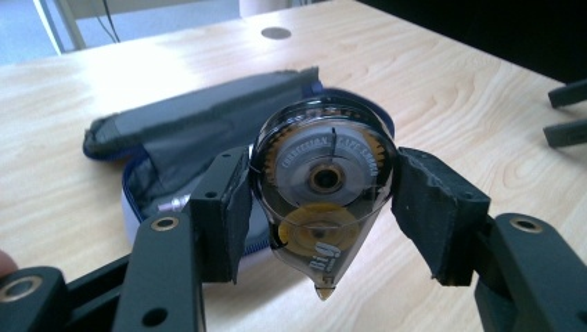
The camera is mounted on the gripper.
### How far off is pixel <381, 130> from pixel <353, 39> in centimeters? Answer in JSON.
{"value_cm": 44.2}

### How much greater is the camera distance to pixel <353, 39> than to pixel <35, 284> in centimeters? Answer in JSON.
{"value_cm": 43.0}

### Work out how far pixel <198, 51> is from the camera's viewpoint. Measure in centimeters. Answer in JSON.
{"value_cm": 42.2}

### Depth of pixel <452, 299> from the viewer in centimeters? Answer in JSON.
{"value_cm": 19.5}

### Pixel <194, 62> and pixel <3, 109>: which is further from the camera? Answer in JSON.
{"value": "pixel <194, 62>"}

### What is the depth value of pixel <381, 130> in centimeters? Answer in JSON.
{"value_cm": 9.3}

